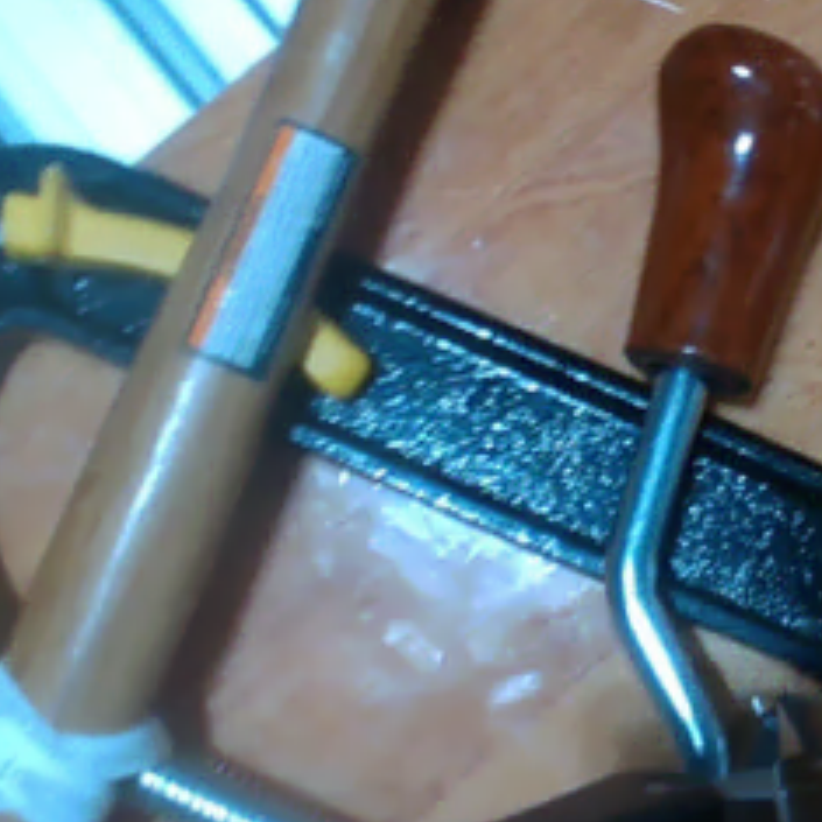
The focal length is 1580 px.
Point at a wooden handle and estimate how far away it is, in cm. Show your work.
Location: (746, 92)
Edge pixels: (717, 391), (762, 37)
Size in the image = √((762 - 717)² + (391 - 37)²) = 357 px
True size ≈ 7.5 cm
Distance = focal length × true size / size in the image = 1580 × 7.5 / 357 = 33.2 cm
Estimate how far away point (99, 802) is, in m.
0.330
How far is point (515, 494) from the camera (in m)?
0.364
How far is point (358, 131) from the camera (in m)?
0.344
